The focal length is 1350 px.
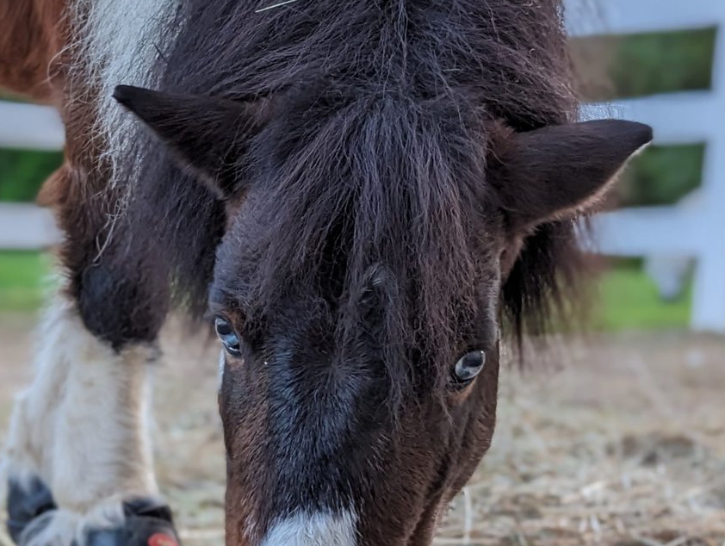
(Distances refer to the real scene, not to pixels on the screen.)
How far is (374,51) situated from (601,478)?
2.24m

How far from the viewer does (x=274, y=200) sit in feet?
5.72

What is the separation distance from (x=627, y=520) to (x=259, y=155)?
1922mm

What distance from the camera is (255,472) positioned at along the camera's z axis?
175 cm

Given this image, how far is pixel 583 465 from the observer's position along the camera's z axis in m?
4.00

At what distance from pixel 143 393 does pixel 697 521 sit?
1.44 meters

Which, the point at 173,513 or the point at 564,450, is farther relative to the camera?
the point at 564,450

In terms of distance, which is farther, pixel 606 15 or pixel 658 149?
pixel 658 149

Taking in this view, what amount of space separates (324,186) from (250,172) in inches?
6.7

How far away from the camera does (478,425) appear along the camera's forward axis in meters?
1.96

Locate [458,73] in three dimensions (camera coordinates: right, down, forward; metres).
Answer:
(0.13, -0.27, 1.87)

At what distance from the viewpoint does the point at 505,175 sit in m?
1.85

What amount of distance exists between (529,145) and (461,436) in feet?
1.34

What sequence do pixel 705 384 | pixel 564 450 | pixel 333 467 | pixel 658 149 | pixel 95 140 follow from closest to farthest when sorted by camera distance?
pixel 333 467 → pixel 95 140 → pixel 564 450 → pixel 705 384 → pixel 658 149

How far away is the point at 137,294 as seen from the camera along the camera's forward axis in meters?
2.68

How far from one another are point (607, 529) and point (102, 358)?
1.31 m

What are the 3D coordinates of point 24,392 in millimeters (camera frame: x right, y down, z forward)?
(-777, 276, 3058)

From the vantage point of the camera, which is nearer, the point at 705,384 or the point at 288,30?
the point at 288,30

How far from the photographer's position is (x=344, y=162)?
1.72 meters

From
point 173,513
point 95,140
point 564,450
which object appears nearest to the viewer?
point 95,140

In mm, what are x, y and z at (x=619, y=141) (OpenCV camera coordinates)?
(336, -174, 1817)

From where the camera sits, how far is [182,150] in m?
1.84

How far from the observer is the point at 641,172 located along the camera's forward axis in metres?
16.0
